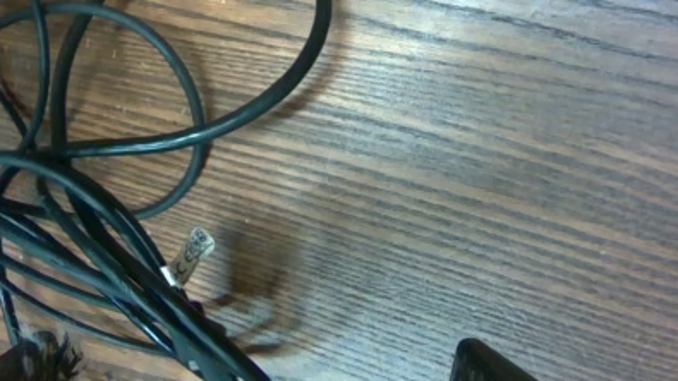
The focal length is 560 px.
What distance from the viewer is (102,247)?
0.15 meters

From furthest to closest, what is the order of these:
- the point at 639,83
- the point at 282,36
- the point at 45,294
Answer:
the point at 45,294 → the point at 282,36 → the point at 639,83

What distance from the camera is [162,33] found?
19.1cm

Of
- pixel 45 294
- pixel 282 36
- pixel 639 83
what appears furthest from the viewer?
pixel 45 294

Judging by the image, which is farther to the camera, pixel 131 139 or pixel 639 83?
pixel 131 139

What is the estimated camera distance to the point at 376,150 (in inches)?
7.13

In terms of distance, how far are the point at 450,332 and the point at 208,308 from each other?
0.09 m

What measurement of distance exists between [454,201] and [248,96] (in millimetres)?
76

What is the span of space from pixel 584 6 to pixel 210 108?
0.391 feet

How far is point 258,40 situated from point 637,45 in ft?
0.36

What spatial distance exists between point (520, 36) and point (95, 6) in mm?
142

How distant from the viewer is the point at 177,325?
0.485 feet

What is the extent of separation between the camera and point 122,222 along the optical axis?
154 mm

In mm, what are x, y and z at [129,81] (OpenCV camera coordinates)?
(-78, -41, 198)

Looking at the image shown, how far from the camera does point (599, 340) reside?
0.579ft

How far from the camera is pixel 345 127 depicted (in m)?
0.18

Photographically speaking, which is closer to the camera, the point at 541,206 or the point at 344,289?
the point at 541,206

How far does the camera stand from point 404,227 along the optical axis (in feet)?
0.60

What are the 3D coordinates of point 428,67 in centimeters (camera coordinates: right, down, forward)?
(2.6, -3.8, 17.2)

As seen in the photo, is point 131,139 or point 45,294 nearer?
point 131,139

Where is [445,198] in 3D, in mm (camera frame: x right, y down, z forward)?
(32, 2, 179)

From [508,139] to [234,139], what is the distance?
0.292ft

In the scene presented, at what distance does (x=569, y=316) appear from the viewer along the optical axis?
177 millimetres
